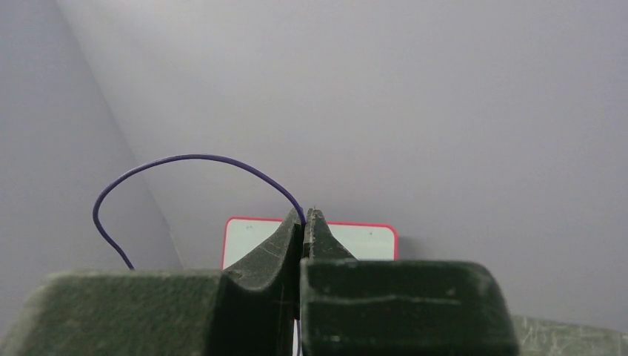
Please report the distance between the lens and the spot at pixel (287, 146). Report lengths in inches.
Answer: 28.2 inches
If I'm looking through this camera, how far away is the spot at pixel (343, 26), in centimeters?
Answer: 55.9 centimeters
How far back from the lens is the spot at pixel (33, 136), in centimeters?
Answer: 66.5 centimeters
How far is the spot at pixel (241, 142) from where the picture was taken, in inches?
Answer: 29.6 inches
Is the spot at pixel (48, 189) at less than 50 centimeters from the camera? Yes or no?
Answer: No
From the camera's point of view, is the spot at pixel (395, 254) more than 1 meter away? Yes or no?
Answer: No
